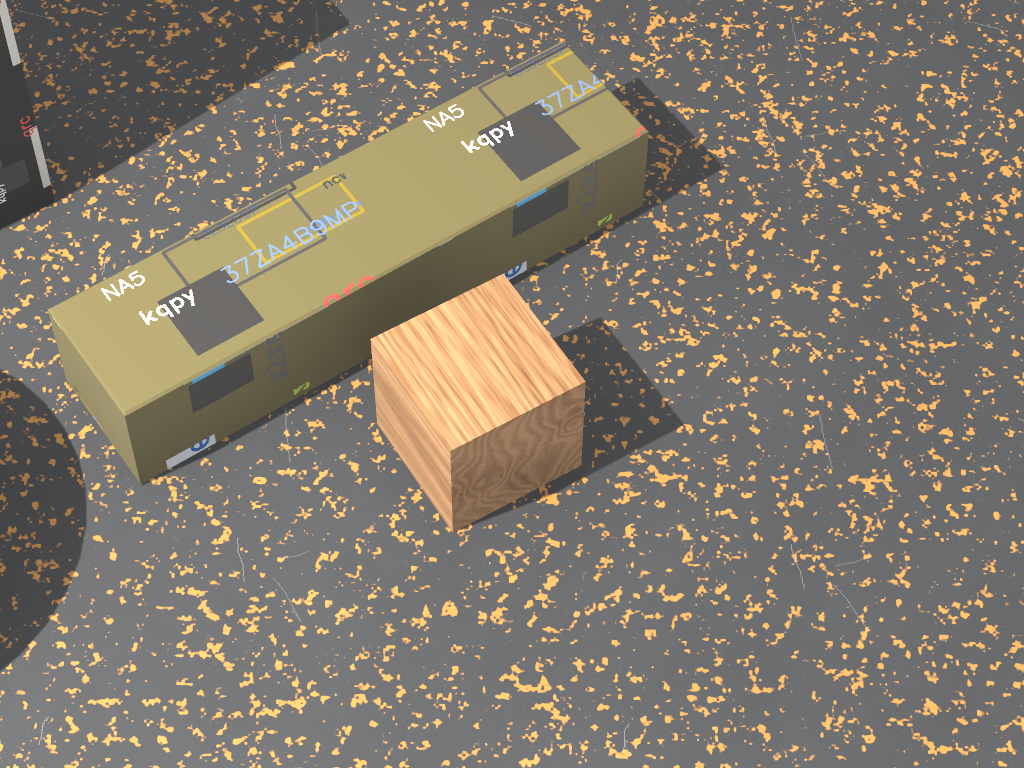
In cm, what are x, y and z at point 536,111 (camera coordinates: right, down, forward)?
(0.8, -8.6, 75.4)

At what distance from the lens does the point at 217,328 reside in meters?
0.706

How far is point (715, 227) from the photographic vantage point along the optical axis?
77.7 cm

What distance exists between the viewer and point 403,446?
718 mm

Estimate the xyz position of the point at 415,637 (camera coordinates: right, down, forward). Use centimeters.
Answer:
(-2.8, 7.3, 69.3)

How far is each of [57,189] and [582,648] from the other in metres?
0.239

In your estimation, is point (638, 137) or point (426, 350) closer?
point (426, 350)

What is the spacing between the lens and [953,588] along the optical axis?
0.703 m

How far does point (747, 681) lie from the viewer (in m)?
0.685

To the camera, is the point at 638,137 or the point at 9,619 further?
the point at 638,137

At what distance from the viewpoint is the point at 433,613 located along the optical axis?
69.7 centimetres

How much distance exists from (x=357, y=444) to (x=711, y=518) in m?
0.110

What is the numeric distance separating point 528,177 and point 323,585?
0.142 metres

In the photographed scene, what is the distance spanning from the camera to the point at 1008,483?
723mm

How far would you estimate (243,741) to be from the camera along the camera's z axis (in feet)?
2.212

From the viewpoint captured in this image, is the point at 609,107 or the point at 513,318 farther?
the point at 609,107

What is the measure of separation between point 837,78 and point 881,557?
0.615 ft
